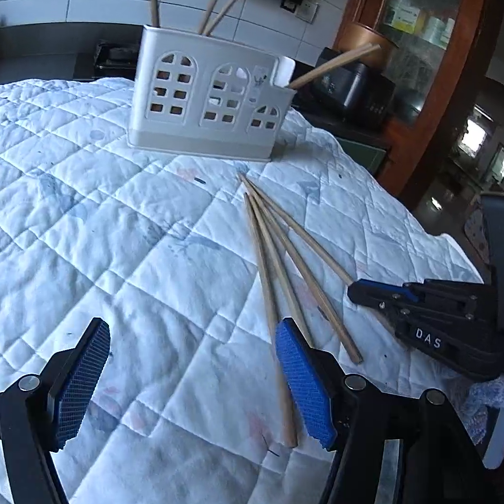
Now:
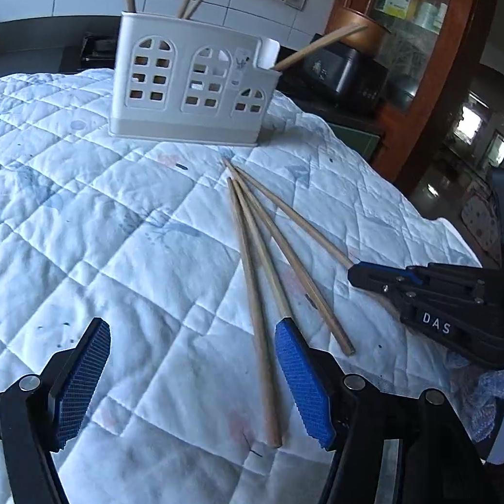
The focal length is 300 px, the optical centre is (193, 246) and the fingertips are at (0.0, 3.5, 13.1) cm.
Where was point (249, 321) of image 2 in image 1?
[266, 330]
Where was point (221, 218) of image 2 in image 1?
[239, 232]
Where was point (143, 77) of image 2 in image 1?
[164, 91]
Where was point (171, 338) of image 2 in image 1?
[195, 345]
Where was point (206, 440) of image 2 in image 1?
[228, 441]
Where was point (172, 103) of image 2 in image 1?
[191, 118]
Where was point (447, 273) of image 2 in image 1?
[443, 289]
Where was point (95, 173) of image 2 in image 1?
[117, 184]
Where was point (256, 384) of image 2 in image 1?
[274, 389]
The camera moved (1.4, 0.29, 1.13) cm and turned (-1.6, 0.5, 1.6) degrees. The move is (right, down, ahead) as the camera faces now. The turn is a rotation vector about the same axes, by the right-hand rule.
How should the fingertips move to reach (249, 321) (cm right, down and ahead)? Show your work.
Match in image 1: (266, 330)
Lens distortion: too large to triangulate
Depth by eye ≈ 18.4 cm
Right of the camera ≈ 3.5 cm
Down from the camera ≈ 4.8 cm
Offset = (right, down, depth) - fingertips = (3.5, 4.8, 18.4) - (0.0, 3.5, 13.1) = (3.5, 1.3, 5.3) cm
Between the fingers? no
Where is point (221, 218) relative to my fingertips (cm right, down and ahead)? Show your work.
Match in image 1: (239, 232)
Lens distortion: small
With the camera's turn undone = (239, 232) rotated by (1.6, -0.5, -1.6) degrees = (236, 222)
Disparity in x = 236 - 221 = 15 px
Pixels from centre = 236 - 193 = 43 px
Depth = (focal length × move right - pixels from centre × move ahead) / disparity = (300 × 1.4 - 43 × 1.13) / 15 = (420 - 48.59) / 15 = 371.41 / 15 = 24.8 cm
Right of the camera = (x - centre x) × depth / focal length = (221 - 193) × 24.8 / 300 = 2.3 cm
Down from the camera = (y - centre y) × depth / focal length = (218 - 246) × 24.8 / 300 = -2.3 cm
Offset = (right, down, depth) - fingertips = (2.3, -2.3, 24.8) - (0.0, 3.5, 13.1) = (2.3, -5.8, 11.7) cm
Between the fingers? no
